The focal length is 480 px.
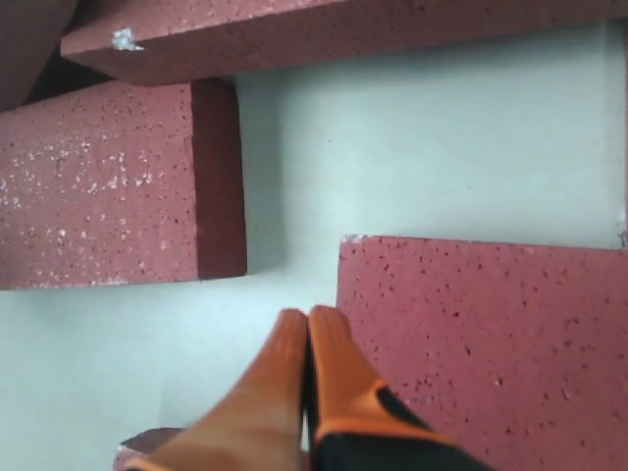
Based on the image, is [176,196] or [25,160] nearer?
[176,196]

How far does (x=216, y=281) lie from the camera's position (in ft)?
0.980

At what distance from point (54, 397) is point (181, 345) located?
0.406 ft

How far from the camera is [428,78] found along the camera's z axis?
0.251 metres

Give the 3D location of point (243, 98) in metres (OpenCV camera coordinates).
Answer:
(-0.042, -0.071, 0.298)

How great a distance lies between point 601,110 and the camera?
21.8 centimetres

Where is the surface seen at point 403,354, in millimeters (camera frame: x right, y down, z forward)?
(37, 58, 199)

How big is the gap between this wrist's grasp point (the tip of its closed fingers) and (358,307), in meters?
0.092

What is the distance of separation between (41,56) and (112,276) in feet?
0.385

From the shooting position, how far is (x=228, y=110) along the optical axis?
0.944 feet

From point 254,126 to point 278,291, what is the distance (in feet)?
0.330

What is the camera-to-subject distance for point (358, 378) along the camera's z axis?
0.084 m

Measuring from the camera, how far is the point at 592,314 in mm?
172

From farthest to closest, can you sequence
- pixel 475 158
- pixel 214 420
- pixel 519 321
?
pixel 475 158 > pixel 519 321 > pixel 214 420

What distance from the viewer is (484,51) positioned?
0.787 feet

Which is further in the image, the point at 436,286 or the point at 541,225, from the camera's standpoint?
the point at 541,225

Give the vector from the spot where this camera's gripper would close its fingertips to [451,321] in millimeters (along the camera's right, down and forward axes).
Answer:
(56, 10, 72)

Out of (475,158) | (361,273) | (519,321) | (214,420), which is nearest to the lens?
(214,420)

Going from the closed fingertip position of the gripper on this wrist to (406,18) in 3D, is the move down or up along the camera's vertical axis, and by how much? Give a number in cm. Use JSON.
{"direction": "up", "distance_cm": 10.9}

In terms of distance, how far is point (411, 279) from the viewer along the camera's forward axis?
0.657 ft

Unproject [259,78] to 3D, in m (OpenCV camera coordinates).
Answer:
(-0.032, -0.083, 0.294)

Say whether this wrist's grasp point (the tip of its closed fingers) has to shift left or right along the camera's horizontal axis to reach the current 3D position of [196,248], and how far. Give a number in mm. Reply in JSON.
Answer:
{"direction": "left", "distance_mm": 59}

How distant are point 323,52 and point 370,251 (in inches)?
3.65

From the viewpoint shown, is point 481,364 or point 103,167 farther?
point 103,167

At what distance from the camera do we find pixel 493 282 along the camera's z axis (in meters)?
0.187

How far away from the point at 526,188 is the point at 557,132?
0.094 ft

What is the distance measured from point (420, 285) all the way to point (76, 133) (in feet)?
0.726
